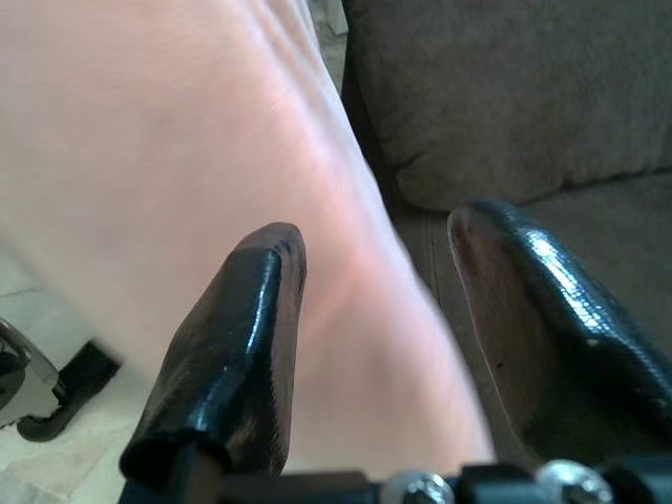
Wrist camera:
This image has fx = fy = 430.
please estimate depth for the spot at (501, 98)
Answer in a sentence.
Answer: The spot at (501, 98) sits 11.4 inches from the camera.
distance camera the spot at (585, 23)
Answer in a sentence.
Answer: The estimated depth of the spot at (585, 23) from the camera is 11.4 inches.
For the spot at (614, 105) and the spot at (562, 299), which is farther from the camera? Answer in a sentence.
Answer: Between the spot at (562, 299) and the spot at (614, 105), the one that lies farther from the camera is the spot at (614, 105).
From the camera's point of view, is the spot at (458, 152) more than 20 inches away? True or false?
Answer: false
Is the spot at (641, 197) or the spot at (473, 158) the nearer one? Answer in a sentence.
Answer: Looking at the spot at (641, 197) and the spot at (473, 158), what sits nearer the lens is the spot at (473, 158).
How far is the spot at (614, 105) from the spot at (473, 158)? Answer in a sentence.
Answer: Measured point to point, the spot at (614, 105) and the spot at (473, 158) are 4.5 inches apart.
